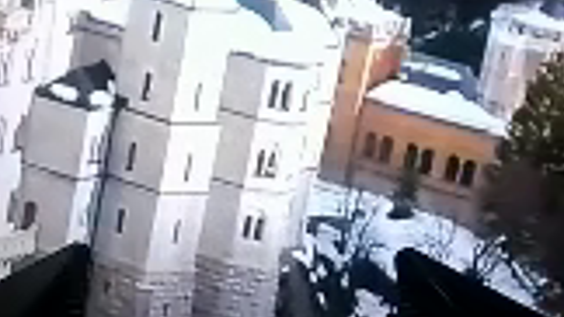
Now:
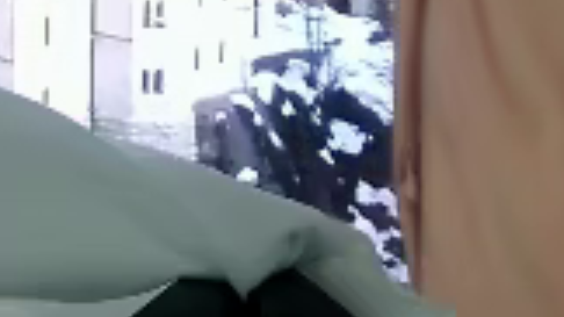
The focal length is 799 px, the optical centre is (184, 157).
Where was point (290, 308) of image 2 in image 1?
on the gripper
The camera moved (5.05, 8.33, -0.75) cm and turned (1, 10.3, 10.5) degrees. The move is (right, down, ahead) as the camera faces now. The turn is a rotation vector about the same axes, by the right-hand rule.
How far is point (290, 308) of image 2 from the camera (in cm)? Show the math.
In image 1: it moves with the camera, so can't triangulate
Estimated depth: about 13.8 cm
